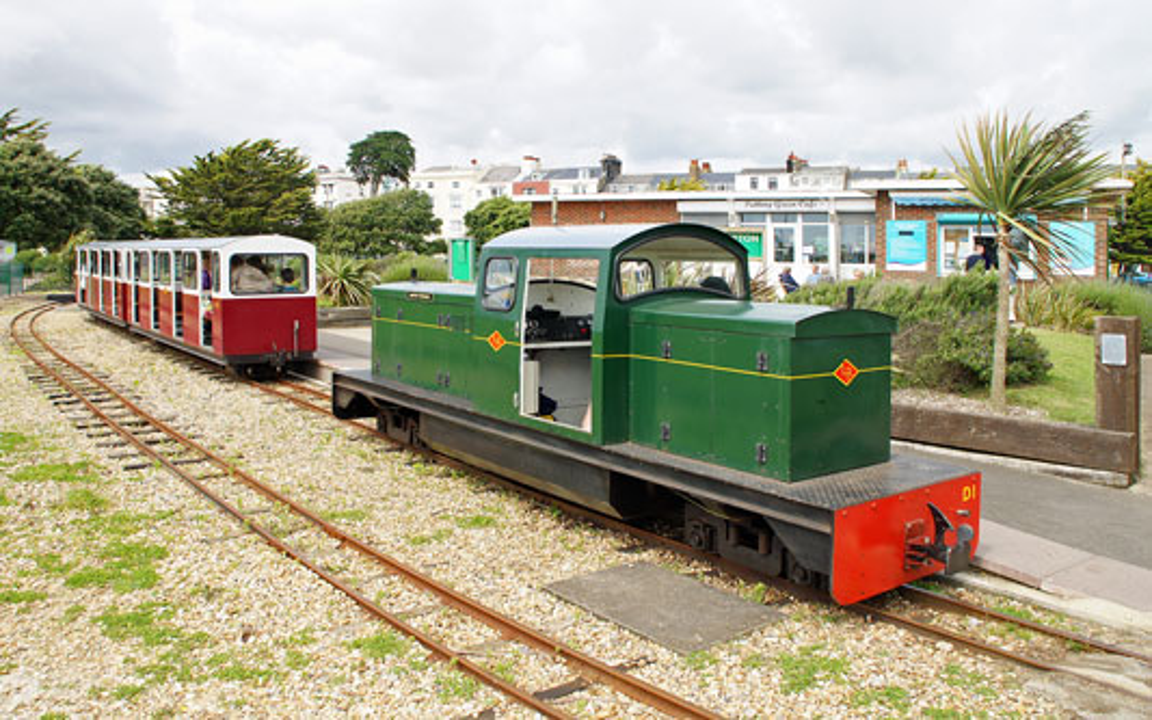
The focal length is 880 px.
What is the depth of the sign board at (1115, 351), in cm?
893.8
